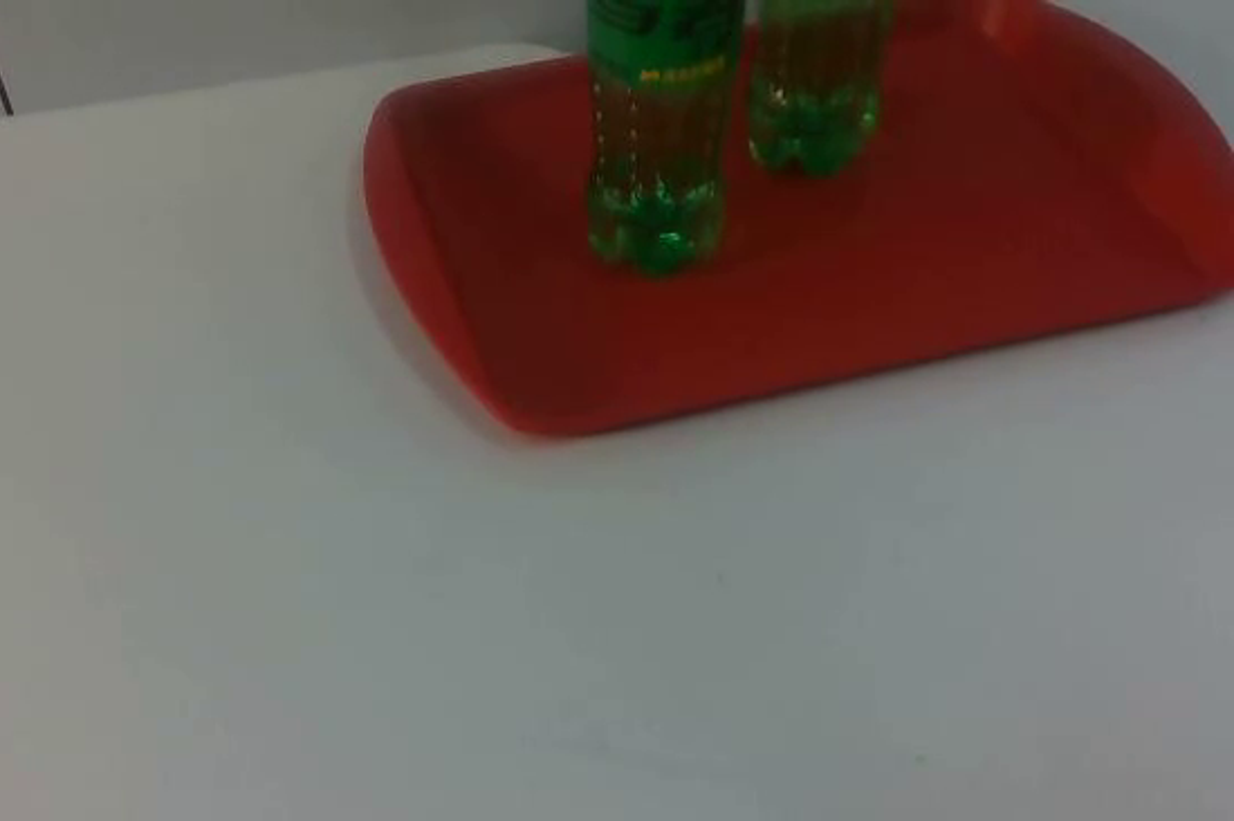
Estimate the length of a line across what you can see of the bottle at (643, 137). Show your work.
Physical size ≈ 5.3 cm
Edges: (595, 137), (723, 137)
Apparent size = 723 - 595 = 128 px
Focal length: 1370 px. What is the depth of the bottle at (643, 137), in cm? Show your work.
Depth = focal length × physical size / apparent size = 1370 × 5.3 / 128 = 56.7 cm
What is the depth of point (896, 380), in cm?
57.7
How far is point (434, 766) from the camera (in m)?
0.459
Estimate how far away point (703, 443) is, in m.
0.554
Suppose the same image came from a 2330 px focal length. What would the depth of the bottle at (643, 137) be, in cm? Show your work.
Depth = focal length × physical size / apparent size = 2330 × 5.3 / 128 = 96.5 cm
